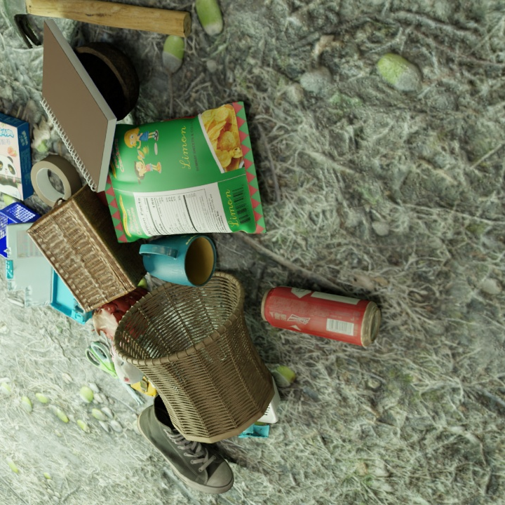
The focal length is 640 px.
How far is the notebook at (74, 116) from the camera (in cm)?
98.0
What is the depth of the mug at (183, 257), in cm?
105.6
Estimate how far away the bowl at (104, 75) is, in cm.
96.5
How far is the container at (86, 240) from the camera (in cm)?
111.2
